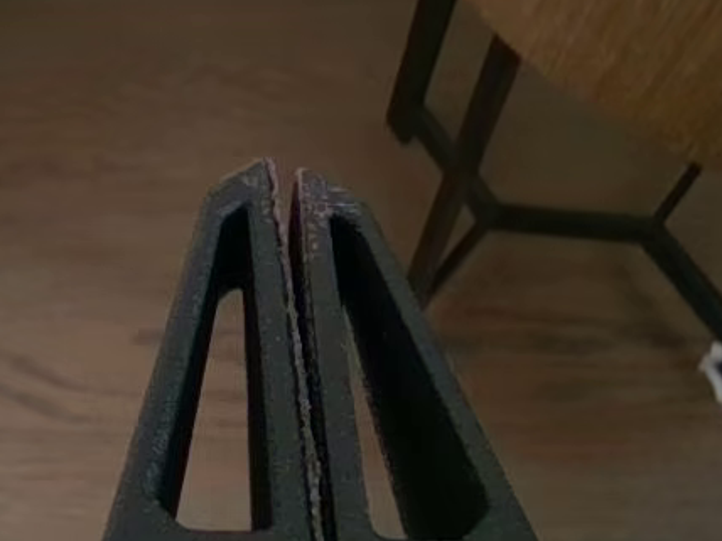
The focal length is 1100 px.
the spot at pixel (80, 374) distance from viewpoint	32.6 in
the spot at pixel (302, 120) depth (from camera)	37.5 in
the spot at pixel (601, 145) camera distance	39.6 in
